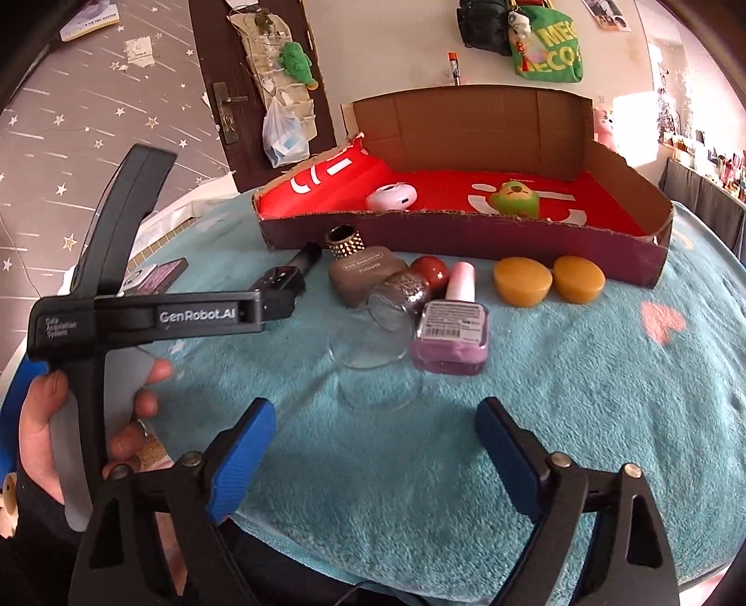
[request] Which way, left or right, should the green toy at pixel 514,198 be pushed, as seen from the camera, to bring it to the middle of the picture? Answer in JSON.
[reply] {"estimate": "left"}
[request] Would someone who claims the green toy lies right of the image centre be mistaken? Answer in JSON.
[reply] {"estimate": "no"}
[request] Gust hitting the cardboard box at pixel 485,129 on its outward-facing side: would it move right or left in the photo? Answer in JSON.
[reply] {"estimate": "left"}
